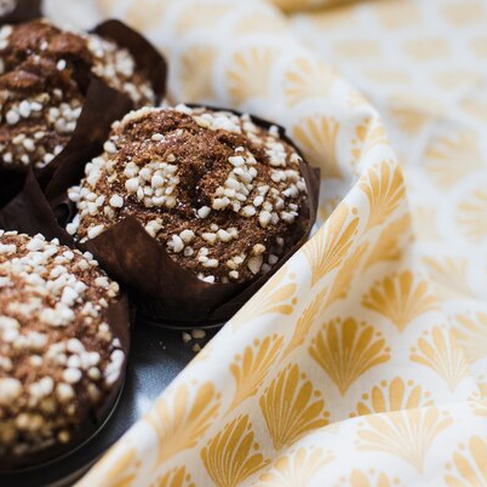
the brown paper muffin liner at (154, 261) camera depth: 360 millimeters.
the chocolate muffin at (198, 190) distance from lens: 375 millimeters.
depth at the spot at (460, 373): 385 millimeters.
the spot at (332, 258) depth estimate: 373 millimeters.
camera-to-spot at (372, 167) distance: 389 millimeters.
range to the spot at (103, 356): 347 millimeters.
